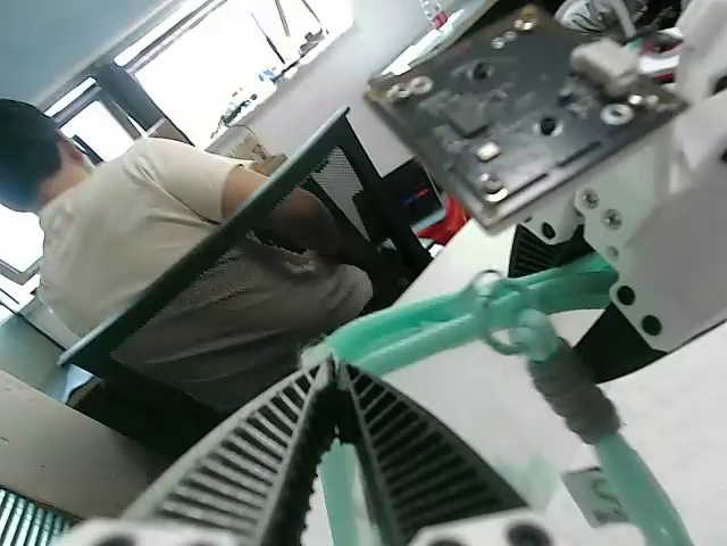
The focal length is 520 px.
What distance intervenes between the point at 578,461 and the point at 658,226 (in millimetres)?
241

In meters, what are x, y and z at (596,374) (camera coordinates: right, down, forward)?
(0.070, 0.031, 0.149)

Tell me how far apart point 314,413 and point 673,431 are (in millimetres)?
256

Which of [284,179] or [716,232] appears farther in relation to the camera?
[284,179]

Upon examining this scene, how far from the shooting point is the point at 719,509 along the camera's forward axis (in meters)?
0.24

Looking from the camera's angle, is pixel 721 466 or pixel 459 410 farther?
pixel 459 410

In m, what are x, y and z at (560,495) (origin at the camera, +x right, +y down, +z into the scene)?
(0.119, 0.129, 0.295)

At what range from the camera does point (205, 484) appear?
92mm

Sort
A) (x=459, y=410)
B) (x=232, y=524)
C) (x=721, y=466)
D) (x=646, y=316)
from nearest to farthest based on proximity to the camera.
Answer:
(x=232, y=524) → (x=646, y=316) → (x=721, y=466) → (x=459, y=410)

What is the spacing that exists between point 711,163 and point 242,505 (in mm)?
107

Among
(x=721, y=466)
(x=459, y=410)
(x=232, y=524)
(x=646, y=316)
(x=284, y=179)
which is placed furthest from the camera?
(x=284, y=179)

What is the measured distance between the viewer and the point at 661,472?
0.27 m

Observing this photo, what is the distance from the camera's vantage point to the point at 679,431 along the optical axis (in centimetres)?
27.9

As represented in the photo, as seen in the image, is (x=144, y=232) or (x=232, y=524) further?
(x=144, y=232)

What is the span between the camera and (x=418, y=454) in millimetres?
95

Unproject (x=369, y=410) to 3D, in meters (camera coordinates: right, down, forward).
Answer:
(0.004, 0.030, 0.110)

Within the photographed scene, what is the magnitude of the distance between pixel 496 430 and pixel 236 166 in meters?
0.61

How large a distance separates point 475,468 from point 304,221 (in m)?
0.72

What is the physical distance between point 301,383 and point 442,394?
0.993 feet

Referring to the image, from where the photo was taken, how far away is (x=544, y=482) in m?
0.31

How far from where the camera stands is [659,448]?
27.9 cm

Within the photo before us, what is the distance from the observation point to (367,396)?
0.375 ft

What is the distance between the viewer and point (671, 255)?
4.31 inches
